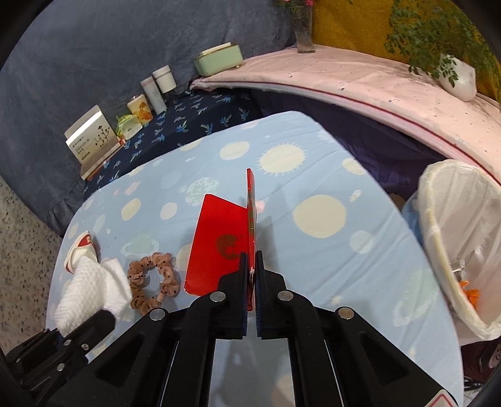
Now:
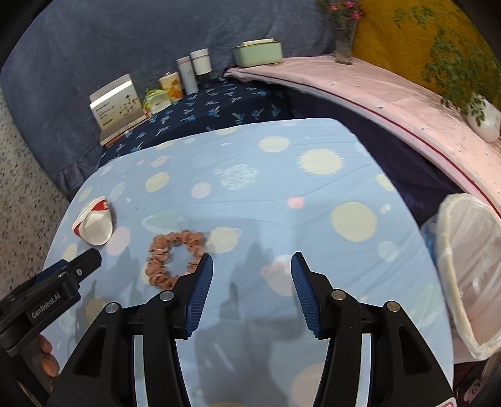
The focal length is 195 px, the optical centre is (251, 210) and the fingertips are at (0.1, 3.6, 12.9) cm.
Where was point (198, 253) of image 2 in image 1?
[166, 274]
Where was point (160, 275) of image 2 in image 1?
[138, 298]
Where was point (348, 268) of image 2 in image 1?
[316, 268]
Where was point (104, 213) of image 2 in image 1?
[87, 248]
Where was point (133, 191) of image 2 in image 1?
[111, 221]
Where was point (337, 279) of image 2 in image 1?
[306, 282]
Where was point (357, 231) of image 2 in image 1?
[325, 226]
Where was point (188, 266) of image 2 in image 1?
[161, 287]
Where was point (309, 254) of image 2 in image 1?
[274, 259]
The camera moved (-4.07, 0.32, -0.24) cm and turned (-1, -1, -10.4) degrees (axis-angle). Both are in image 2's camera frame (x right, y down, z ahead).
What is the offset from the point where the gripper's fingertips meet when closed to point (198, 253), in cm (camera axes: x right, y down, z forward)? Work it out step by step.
Match in image 1: (166, 274)
Lens distortion: too large to triangulate
Depth ≈ 18.2 cm
Right of the camera ≈ -5.2 cm
Down from the camera ≈ 4.3 cm
Offset = (right, down, depth) − fingertips = (-5.2, 4.3, 18.2) − (0.1, 3.6, 12.9) = (-5.3, 0.7, 5.3) cm
Between the fingers? no
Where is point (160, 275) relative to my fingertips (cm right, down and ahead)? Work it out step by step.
Match in image 1: (138, 298)
Lens distortion: too large to triangulate
Depth ≈ 16.9 cm
Right of the camera ≈ -9.0 cm
Down from the camera ≈ 6.4 cm
Offset = (right, down, depth) − fingertips = (-9.0, 6.4, 16.9) − (0.1, 3.6, 12.9) = (-9.1, 2.8, 4.0) cm
Between the fingers? no
